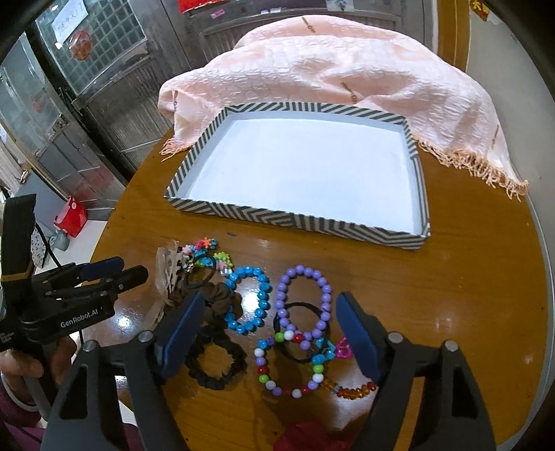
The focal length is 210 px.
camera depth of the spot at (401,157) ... 25.8 cm
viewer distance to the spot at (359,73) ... 26.2 cm
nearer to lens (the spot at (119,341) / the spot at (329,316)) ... the spot at (329,316)
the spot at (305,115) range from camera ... 32.5 cm
